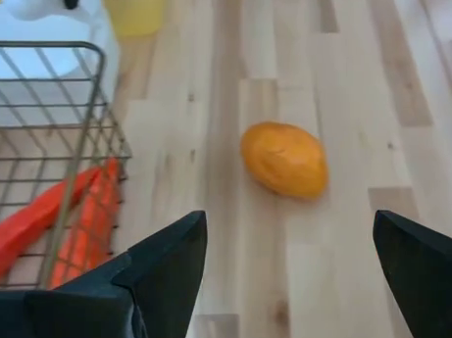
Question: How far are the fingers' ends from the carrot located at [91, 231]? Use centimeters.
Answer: About 22.6cm

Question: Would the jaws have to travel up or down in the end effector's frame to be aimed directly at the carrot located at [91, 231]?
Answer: Down

